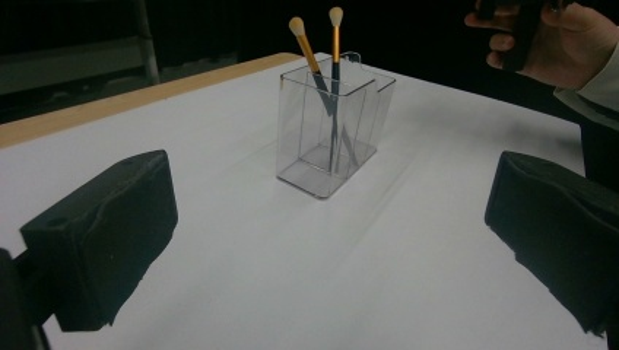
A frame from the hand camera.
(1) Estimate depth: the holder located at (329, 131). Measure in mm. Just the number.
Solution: 257
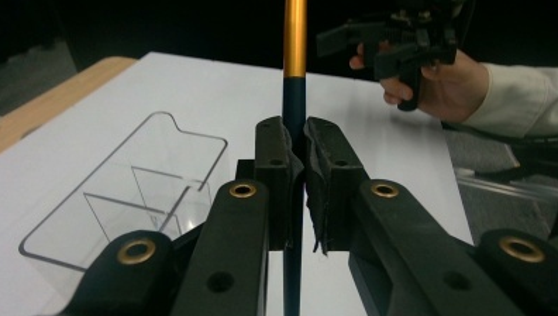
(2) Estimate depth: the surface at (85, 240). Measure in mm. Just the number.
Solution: 174
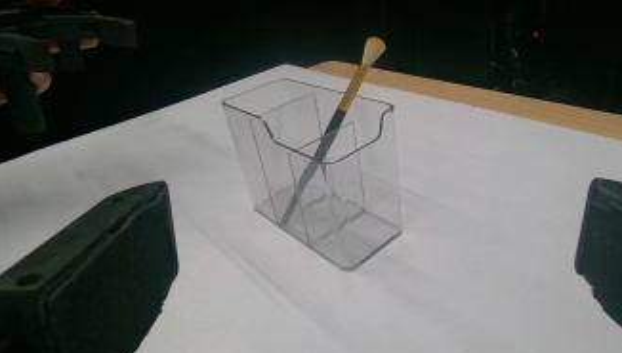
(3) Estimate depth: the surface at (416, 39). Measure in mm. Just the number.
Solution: 1672
